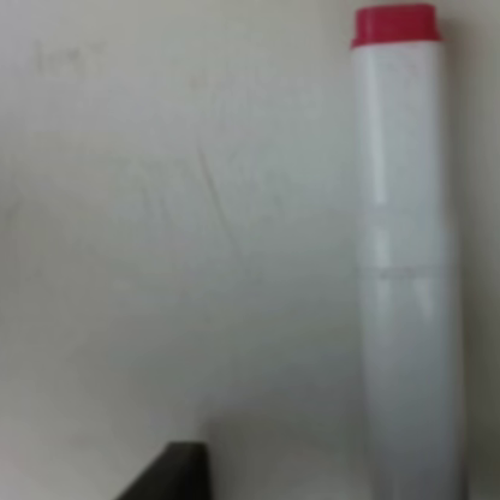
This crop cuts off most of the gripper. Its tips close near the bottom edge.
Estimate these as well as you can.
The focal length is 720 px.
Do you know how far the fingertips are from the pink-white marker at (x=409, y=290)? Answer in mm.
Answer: roughly 32 mm
